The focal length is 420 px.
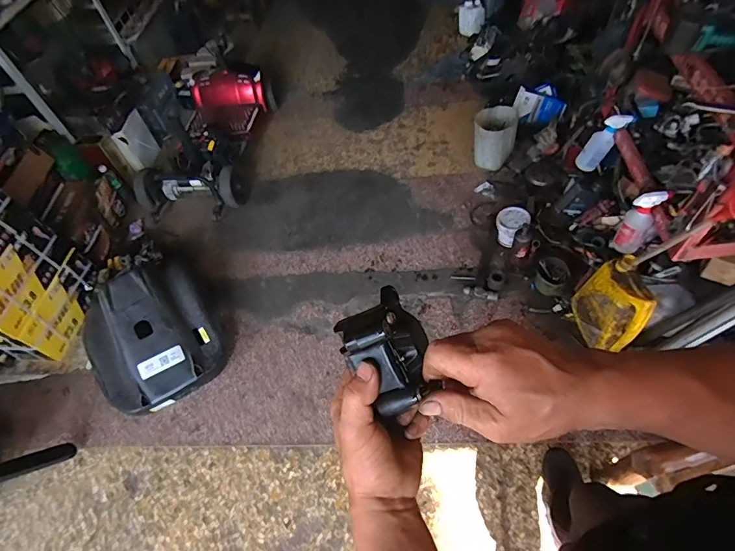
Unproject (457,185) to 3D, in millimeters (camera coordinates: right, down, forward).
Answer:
(387, -387, 1801)

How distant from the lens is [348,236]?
1722 millimetres

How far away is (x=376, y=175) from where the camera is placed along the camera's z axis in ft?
6.23

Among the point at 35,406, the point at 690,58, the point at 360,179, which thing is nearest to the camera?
the point at 690,58

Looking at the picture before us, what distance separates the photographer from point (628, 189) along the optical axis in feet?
4.58

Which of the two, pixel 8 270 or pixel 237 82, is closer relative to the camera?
pixel 8 270

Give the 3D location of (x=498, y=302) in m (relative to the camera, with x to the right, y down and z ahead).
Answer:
(0.450, 0.093, 1.443)

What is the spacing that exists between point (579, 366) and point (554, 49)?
2.08m

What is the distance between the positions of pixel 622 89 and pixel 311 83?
1.69 m

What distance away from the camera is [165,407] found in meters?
1.41

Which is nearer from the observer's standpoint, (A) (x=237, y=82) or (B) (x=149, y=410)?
(B) (x=149, y=410)

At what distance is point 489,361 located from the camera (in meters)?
0.28

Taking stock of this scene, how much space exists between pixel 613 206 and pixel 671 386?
1361 millimetres

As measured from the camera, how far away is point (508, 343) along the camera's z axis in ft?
0.97

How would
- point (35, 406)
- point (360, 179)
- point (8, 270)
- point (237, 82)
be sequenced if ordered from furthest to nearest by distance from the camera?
point (237, 82), point (360, 179), point (35, 406), point (8, 270)

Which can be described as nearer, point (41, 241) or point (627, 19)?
point (627, 19)

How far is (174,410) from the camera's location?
1405 mm

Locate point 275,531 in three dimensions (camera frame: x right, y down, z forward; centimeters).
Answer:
(-26.0, 72.3, 118.6)

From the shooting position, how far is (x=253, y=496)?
4.079 feet

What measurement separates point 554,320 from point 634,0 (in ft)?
3.08

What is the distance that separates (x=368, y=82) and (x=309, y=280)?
1.29m

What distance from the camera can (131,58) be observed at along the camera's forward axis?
227.2 cm

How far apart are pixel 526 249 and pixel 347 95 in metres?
1.37
